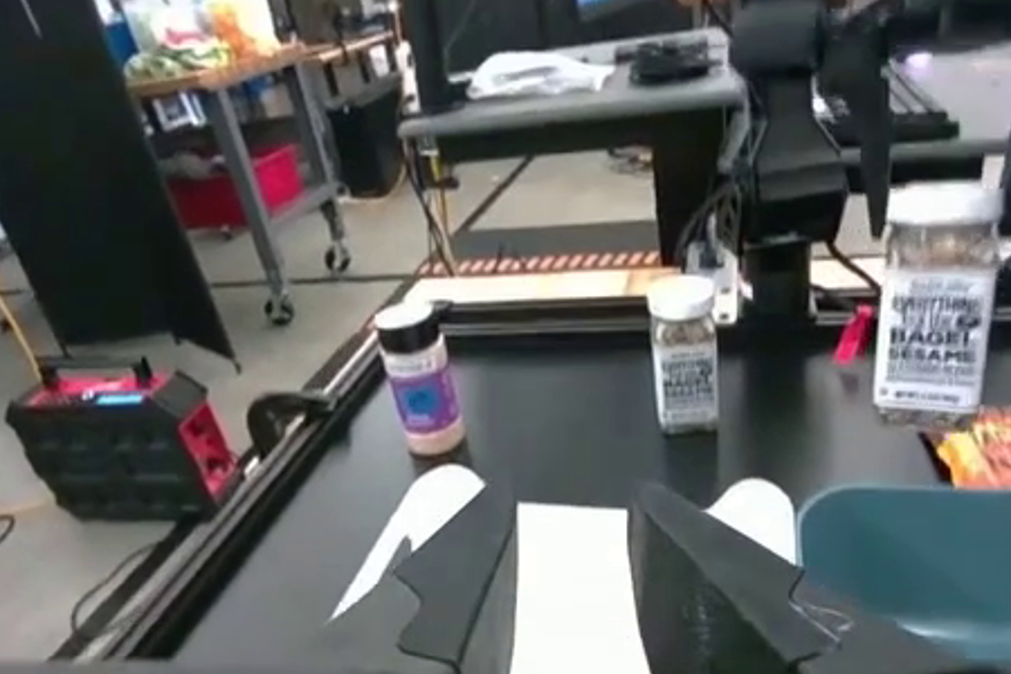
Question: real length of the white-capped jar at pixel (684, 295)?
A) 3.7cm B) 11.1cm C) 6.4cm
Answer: B

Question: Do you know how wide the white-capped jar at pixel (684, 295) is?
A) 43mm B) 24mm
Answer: A

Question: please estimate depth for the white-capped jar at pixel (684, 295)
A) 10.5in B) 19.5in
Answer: B

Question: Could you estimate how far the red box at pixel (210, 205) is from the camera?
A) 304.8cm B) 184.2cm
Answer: A

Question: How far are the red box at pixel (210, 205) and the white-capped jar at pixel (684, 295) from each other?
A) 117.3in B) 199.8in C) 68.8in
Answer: A

